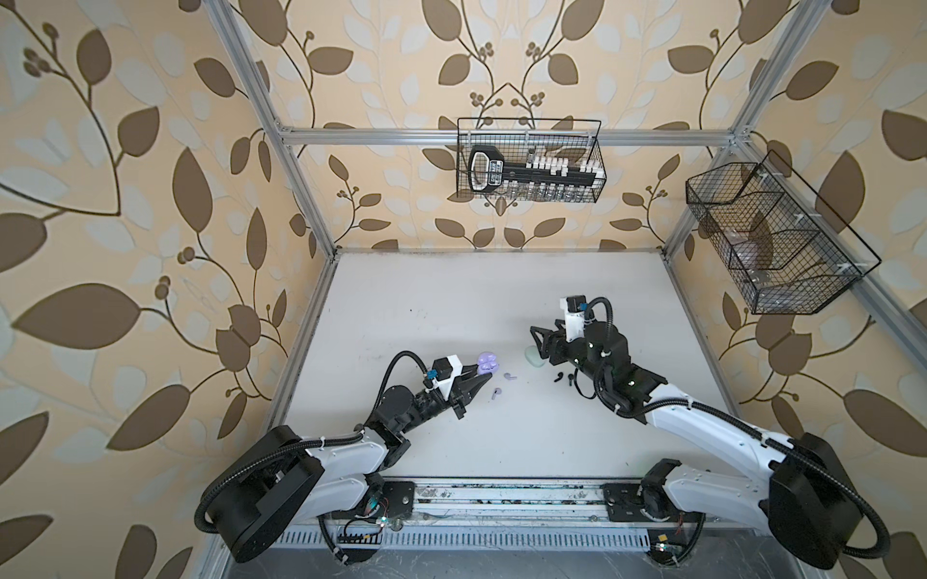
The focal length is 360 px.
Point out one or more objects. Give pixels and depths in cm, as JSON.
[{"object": "black tool in basket", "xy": [488, 171], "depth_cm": 85.4}]
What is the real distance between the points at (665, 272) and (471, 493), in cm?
89.7
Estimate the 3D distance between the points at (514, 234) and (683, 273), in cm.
59.1
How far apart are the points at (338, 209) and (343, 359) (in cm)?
47.8
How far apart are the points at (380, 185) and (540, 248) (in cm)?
57.2
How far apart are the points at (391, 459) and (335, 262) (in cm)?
77.6
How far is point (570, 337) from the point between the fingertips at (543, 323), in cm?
10.4
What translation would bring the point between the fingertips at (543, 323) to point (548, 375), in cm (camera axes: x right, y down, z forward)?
3.5, 15.0, 12.8
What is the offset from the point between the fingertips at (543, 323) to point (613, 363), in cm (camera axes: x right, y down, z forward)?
7.9, 4.4, -21.1
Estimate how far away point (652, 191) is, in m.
1.080
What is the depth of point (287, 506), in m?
0.427
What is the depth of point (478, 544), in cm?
70.9
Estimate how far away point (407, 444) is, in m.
0.668
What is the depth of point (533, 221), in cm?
116.9
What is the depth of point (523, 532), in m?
0.719
